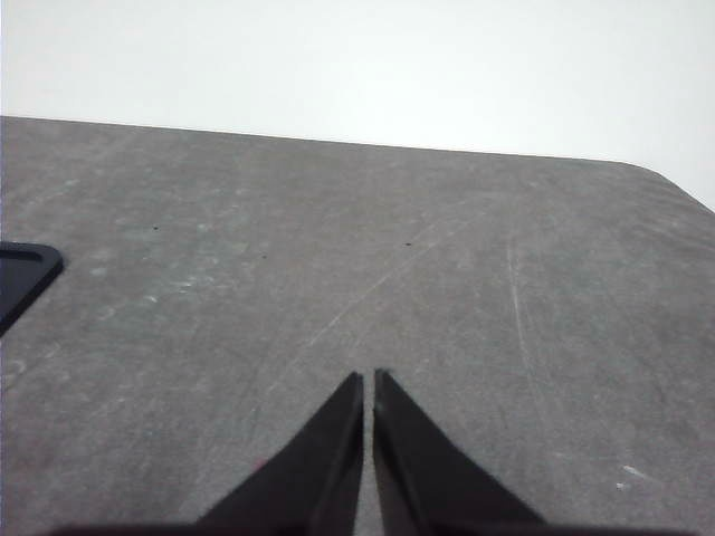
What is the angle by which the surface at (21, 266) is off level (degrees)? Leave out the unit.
4
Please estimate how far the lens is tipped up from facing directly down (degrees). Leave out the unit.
59
